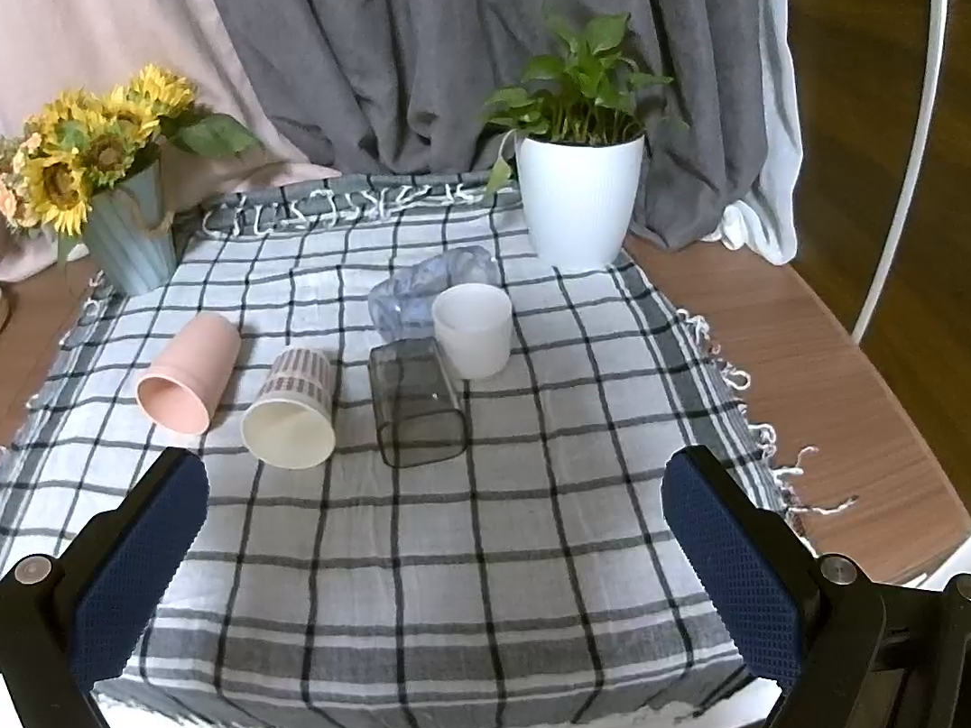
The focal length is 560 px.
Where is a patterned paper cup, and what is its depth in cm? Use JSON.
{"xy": [293, 408], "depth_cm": 40.6}
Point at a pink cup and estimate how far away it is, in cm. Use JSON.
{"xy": [183, 373], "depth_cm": 43.4}
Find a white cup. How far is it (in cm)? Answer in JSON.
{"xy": [472, 328], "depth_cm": 45.7}
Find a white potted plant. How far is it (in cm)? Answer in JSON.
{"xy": [576, 205], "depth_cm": 55.7}
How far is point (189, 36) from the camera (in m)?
0.622
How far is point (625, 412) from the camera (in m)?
0.439
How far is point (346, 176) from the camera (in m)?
0.762
